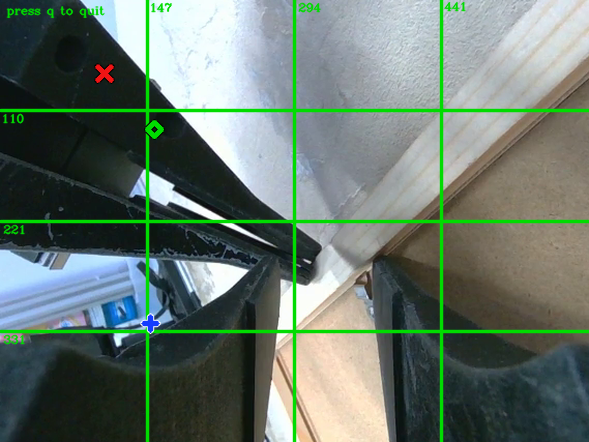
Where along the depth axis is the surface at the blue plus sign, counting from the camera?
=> 434 millimeters
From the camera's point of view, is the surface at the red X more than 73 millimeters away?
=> yes
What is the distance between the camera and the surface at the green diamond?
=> 124 millimeters
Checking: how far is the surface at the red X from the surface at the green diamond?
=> 20 millimeters
